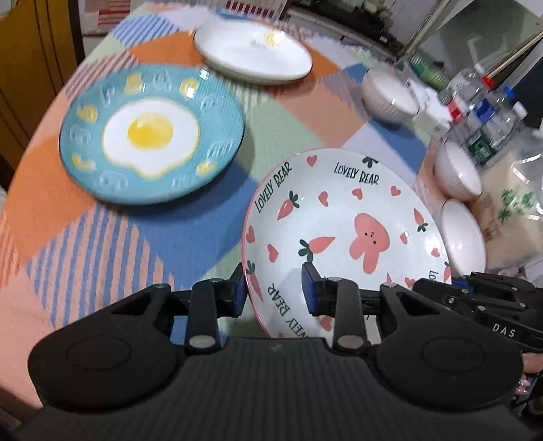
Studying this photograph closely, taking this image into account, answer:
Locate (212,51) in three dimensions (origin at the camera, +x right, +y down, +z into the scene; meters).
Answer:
(-0.099, -0.253, 0.340)

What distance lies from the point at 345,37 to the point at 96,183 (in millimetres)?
1465

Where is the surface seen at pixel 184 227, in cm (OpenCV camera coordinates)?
(-8.1, 1.6, 21.6)

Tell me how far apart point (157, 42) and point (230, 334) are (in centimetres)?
44.6

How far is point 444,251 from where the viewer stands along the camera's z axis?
20.0cm

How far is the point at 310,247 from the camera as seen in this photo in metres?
0.18

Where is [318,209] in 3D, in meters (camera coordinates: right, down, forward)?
(0.035, 0.000, 0.198)

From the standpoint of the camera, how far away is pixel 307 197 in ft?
0.64

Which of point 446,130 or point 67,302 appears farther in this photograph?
point 446,130

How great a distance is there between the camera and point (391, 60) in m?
1.25

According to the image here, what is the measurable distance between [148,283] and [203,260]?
2.06 inches

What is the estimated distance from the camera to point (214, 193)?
242 millimetres

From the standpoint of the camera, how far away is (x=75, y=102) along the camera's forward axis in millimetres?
194

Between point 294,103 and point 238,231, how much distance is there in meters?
0.22

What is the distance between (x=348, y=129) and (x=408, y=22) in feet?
5.19

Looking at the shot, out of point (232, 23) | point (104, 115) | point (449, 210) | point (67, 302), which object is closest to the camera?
point (67, 302)

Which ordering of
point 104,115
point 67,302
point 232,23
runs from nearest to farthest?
point 67,302, point 104,115, point 232,23

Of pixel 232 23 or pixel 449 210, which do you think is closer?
pixel 449 210

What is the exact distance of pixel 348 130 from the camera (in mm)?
366

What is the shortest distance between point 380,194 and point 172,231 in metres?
0.19

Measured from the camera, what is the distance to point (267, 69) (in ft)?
1.21

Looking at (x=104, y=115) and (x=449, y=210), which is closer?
(x=104, y=115)

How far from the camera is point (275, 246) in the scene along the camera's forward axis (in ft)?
0.56
